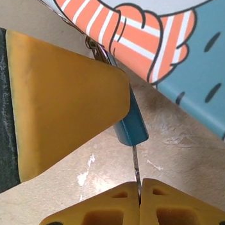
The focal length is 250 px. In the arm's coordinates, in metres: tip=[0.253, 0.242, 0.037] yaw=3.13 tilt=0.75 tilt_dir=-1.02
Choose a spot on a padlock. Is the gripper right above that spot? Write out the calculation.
Padlock: at (131, 130)
Going straight down, the gripper lands at: (166, 182)
Offset right in the picture ≈ 0.002 m
Offset up in the picture ≈ 0.022 m
Picture right, in the arm's axes = (cos(yaw), sin(yaw)) = (cos(3.13), sin(3.13)) = (-1.000, 0.012)
Picture up, in the arm's axes = (-sin(yaw), cos(yaw)) = (-0.012, -1.000)
Move = offset right · picture right + offset up · picture up = 0.002 · (-1.000, 0.012) + 0.022 · (-0.012, -1.000) = (-0.002, -0.022) m
New position = tip + move = (0.253, 0.242) + (-0.002, -0.022) = (0.251, 0.220) m
Distance to move = √((-0.002)² + (-0.022)²) = 0.022 m
Lined up (within 0.02 m)? 0.022 ≥ 0.02, so no
